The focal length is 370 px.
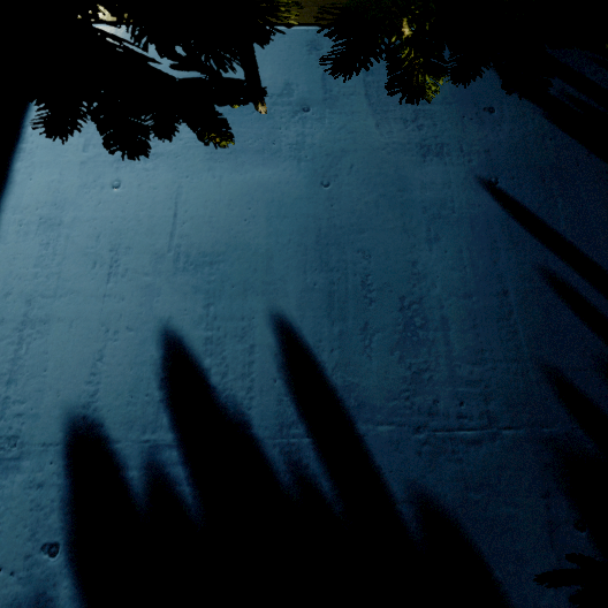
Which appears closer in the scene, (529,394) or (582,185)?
(529,394)

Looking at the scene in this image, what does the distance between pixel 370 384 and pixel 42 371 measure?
1338 mm

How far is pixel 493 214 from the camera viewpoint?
1.81m

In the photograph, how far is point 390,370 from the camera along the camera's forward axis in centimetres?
156

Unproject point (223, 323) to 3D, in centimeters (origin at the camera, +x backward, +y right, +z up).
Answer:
(-160, -35, -8)

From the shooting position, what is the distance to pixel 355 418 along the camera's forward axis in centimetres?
150

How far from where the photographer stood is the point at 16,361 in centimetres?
152

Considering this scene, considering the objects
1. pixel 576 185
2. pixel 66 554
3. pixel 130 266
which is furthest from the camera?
pixel 576 185

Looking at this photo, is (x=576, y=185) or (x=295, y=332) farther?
(x=576, y=185)

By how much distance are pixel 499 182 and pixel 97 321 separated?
203cm

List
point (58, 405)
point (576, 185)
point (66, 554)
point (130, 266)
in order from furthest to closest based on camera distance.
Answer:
point (576, 185), point (130, 266), point (58, 405), point (66, 554)

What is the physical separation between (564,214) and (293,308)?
144 cm

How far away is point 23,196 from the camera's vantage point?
5.72 ft

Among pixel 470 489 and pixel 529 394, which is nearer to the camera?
pixel 470 489

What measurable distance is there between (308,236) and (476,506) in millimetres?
1279

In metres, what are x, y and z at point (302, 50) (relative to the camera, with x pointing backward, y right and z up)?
(-2.09, -0.01, 1.51)

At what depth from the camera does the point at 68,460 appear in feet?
4.67

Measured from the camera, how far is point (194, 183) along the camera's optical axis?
180 cm

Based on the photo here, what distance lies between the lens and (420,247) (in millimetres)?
1739

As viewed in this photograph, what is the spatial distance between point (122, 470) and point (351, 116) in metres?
1.97

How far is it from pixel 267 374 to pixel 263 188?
909mm

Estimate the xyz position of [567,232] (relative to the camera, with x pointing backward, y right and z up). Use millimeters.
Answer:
(-1791, 1287, 356)

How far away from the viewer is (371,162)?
1872 millimetres
